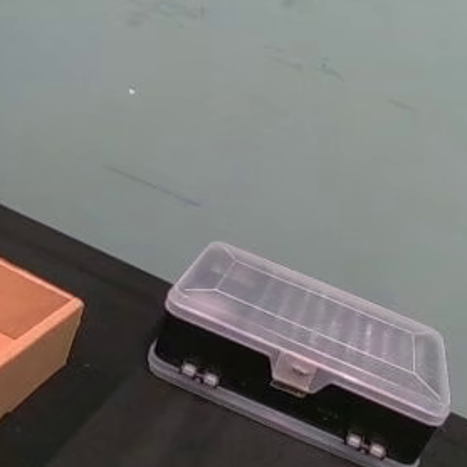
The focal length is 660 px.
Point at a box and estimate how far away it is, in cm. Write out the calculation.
Position in the image: (274, 345)
Edges: (166, 298), (446, 417)
Span in the image = sqrt((446 - 166)^2 + (417 - 298)^2) = 304 px
True span: about 15.1 cm
Depth = focal length * true span / span in the image = 660 * 15.1 / 304 = 32.8 cm
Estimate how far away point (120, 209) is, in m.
0.767
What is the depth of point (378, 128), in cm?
63.7
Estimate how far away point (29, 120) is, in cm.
76.7
